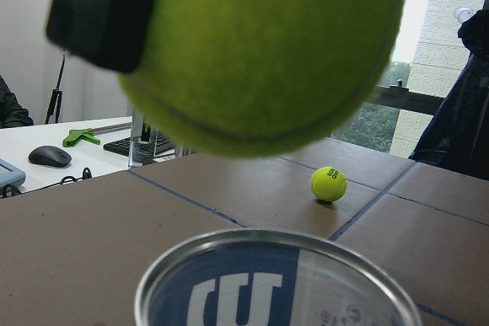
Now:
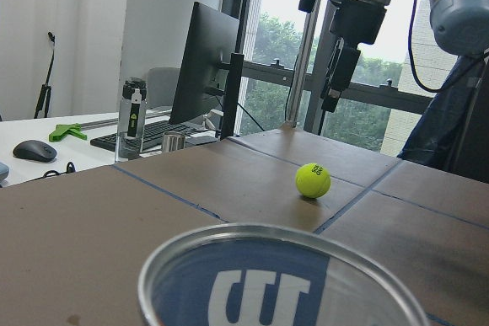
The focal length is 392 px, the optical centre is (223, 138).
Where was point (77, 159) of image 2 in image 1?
[92, 164]
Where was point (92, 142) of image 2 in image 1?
[105, 147]
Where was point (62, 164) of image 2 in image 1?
[78, 170]
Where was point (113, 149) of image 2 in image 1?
[126, 154]
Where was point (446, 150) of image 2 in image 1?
[459, 151]
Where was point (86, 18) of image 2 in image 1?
hidden
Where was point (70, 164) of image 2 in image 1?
[86, 170]
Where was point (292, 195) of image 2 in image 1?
[308, 199]
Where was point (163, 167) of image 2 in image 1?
[178, 171]
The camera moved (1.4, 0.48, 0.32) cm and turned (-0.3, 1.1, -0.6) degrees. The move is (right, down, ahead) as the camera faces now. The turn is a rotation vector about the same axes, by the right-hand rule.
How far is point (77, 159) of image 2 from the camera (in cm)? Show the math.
Same point in image 1: (92, 164)
Lens distortion: small
With the camera's turn undone = (92, 164) rotated by (0.3, -1.1, 0.6) degrees = (83, 161)
Disparity in x = 83 − 77 = 6 px, too small to triangulate
Depth ≈ 106.2 cm
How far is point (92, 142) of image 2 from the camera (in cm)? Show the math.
Same point in image 1: (105, 147)
Lens distortion: small
With the camera's turn undone = (105, 147) rotated by (0.3, -1.1, 0.6) degrees = (97, 144)
Disparity in x = 97 − 92 = 5 px, too small to triangulate
Depth ≈ 120.8 cm
